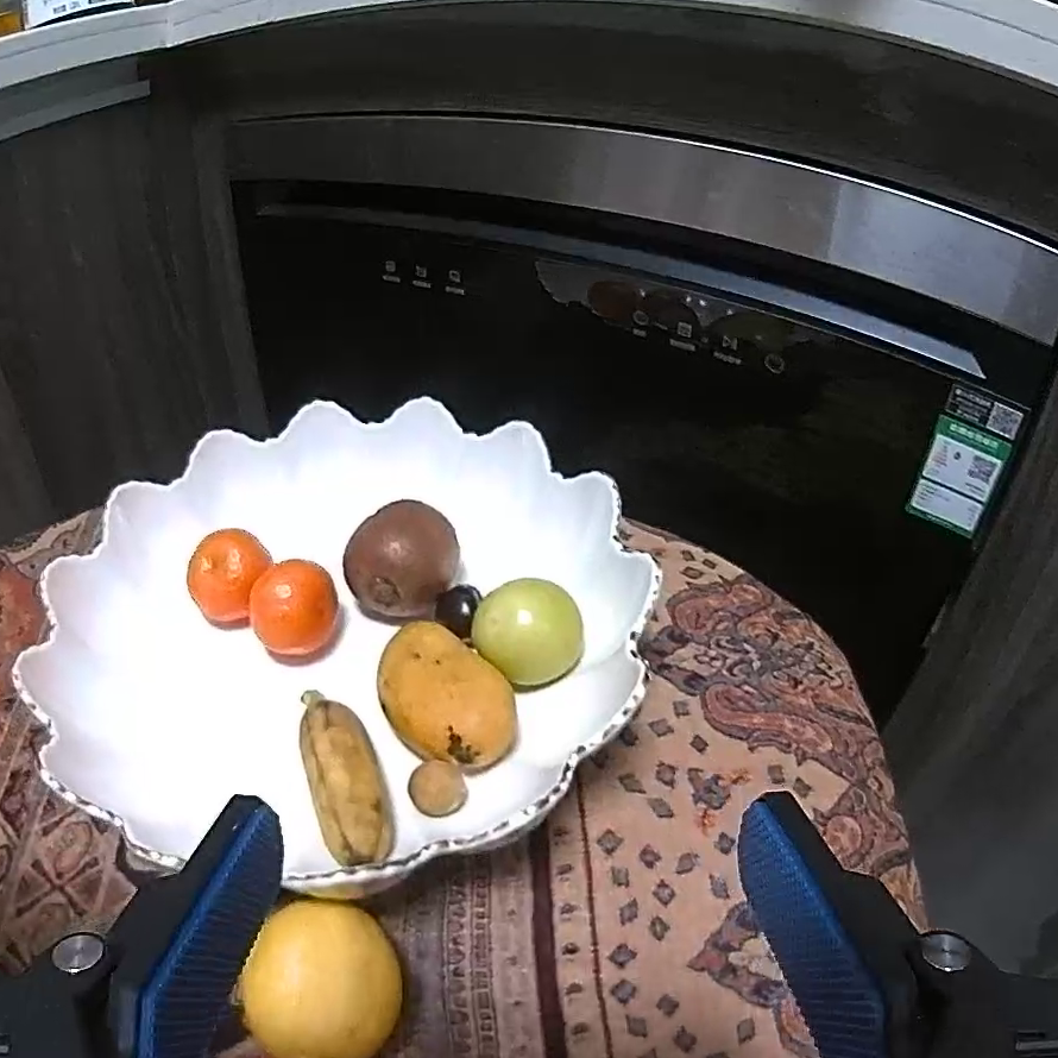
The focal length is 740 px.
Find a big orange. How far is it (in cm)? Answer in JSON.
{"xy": [296, 604], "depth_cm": 32.9}
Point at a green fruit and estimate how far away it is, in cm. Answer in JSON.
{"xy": [528, 625], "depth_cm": 31.2}
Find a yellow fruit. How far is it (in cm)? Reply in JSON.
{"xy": [322, 990], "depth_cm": 20.1}
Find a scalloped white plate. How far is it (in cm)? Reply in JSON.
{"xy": [164, 711], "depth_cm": 32.4}
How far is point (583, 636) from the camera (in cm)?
32.9
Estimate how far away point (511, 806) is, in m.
0.27
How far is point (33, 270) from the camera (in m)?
0.43
